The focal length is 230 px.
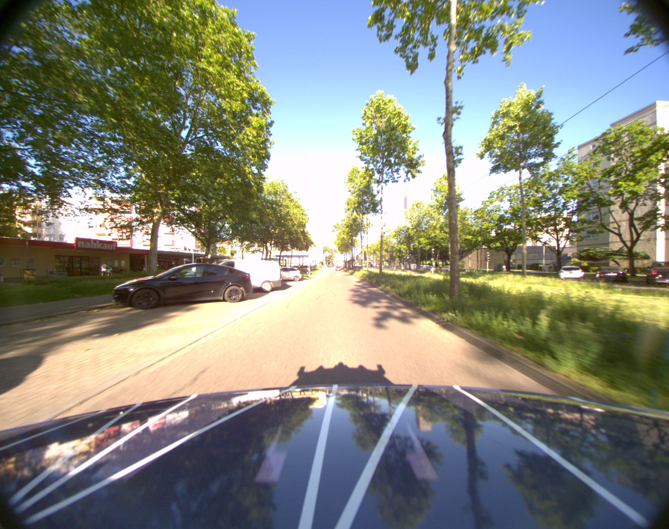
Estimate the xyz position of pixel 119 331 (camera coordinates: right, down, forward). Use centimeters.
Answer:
(-551, 164, 597)

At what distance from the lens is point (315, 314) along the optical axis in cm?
813

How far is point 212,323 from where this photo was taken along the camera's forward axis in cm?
703

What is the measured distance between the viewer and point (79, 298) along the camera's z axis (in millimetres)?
10908

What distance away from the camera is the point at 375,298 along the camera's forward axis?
37.2 feet

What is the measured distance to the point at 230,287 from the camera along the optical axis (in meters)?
9.62

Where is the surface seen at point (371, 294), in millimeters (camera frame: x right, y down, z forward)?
(1933, 1491, 12895)

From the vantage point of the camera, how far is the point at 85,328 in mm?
6211

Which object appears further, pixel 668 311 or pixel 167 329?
pixel 668 311

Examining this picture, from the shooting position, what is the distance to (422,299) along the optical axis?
7.86 m

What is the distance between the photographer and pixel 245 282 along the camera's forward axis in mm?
10198

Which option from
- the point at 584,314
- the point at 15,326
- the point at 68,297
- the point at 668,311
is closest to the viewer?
the point at 584,314

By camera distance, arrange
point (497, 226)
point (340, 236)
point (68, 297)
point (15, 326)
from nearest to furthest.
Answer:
point (15, 326) → point (68, 297) → point (497, 226) → point (340, 236)

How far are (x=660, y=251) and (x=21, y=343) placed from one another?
51.7 metres

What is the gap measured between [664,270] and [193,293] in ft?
93.2

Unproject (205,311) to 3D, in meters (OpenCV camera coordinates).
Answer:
(-4.83, 1.62, 8.70)

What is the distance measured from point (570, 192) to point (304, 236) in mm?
40993

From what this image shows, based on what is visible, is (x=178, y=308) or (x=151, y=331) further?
(x=178, y=308)

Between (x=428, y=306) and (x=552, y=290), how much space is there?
10776mm

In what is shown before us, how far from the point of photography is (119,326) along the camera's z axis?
21.3 ft

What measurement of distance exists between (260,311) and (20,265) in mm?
30906

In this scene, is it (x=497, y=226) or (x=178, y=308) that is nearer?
(x=178, y=308)

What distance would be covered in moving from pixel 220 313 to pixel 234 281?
5.84ft
